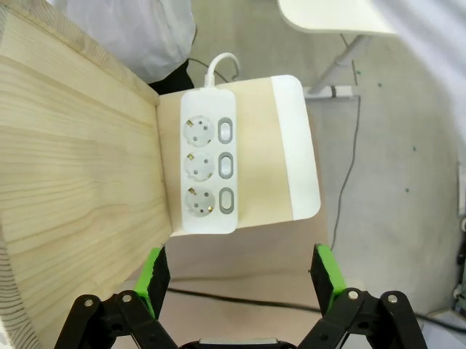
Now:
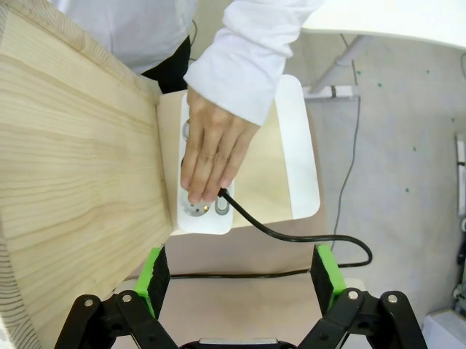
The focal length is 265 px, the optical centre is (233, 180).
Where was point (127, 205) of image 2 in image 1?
[127, 206]
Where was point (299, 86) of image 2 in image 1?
[299, 86]
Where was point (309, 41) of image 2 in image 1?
[309, 42]
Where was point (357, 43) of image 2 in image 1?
[357, 43]
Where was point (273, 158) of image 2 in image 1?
[273, 158]
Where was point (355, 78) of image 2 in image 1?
[355, 78]
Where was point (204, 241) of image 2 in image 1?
[205, 242]
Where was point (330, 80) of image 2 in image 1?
[331, 80]
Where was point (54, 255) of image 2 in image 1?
[54, 258]
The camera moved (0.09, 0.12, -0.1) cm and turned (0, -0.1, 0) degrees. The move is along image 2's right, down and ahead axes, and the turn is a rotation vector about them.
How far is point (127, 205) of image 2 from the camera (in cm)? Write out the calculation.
Same point in image 1: (127, 206)
Lens distortion: too large to triangulate
Estimated depth ≈ 22.7 cm
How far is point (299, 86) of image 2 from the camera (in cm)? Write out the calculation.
Same point in image 1: (299, 86)
Lens distortion: too large to triangulate
Estimated depth ≈ 34.2 cm
